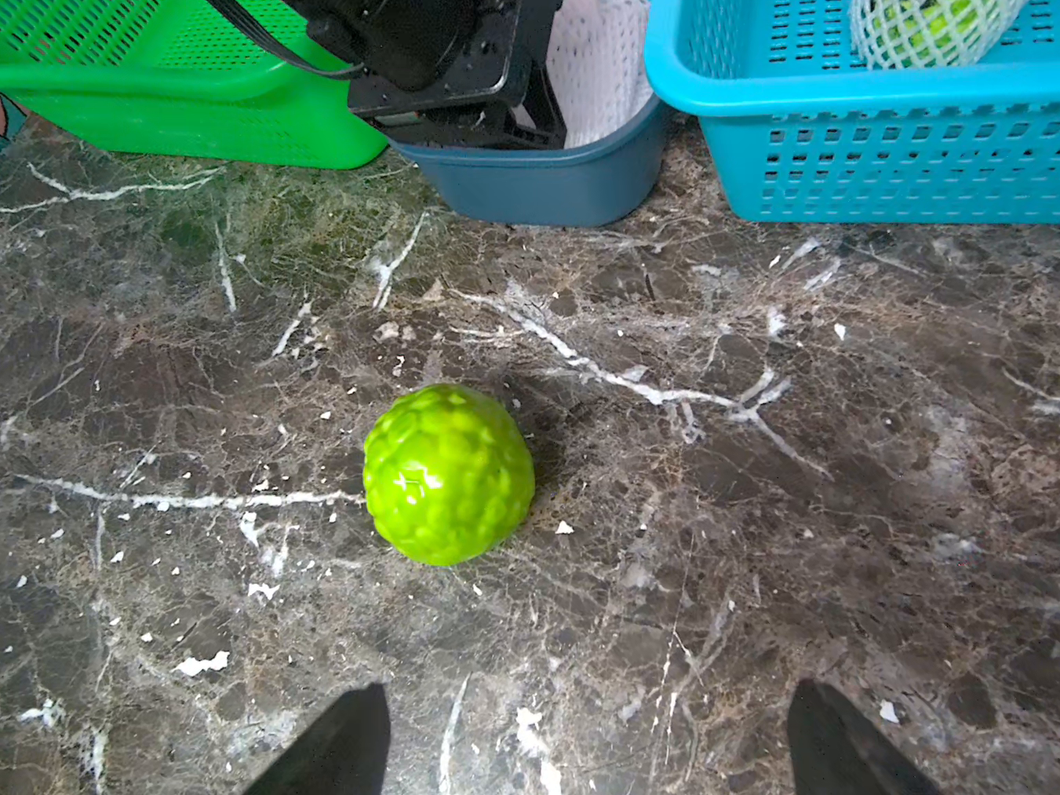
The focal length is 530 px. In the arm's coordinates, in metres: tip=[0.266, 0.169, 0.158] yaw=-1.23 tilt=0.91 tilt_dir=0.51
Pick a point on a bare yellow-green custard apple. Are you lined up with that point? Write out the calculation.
Bare yellow-green custard apple: at (447, 475)
Spot straight below the gripper: (654, 695)
Error right in the image ≈ -0.070 m
Error up in the image ≈ 0.072 m
Image right, in the arm's axes = (cos(yaw), sin(yaw)) = (cos(-1.23), sin(-1.23)) = (0.334, -0.942)
Image up, in the arm's axes = (-sin(yaw), cos(yaw)) = (0.942, 0.334)
Move = error right * image right + error up * image up = -0.070 * (0.334, -0.942) + 0.072 * (0.942, 0.334) = (0.044, 0.090) m
Goal = tip + move = (0.266, 0.169) + (0.044, 0.090) = (0.310, 0.259) m
Length of the move = sqrt(0.044^2 + 0.090^2) = 0.100 m
Lined up (within 0.02 m)? 0.100 >= 0.02, so no
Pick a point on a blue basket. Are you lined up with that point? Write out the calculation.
Blue basket: at (1059, 133)
Spot straight below the gripper: (654, 695)
Error right in the image ≈ 0.164 m
Error up in the image ≈ 0.175 m
Image right, in the arm's axes = (cos(yaw), sin(yaw)) = (cos(-1.23), sin(-1.23)) = (0.334, -0.942)
Image up, in the arm's axes = (-sin(yaw), cos(yaw)) = (0.942, 0.334)
Move = error right * image right + error up * image up = 0.164 * (0.334, -0.942) + 0.175 * (0.942, 0.334) = (0.220, -0.096) m
Goal = tip + move = (0.266, 0.169) + (0.220, -0.096) = (0.486, 0.073) m
Length of the move = sqrt(0.220^2 + (-0.096)^2) = 0.240 m
Lined up (within 0.02 m)? 0.240 >= 0.02, so no
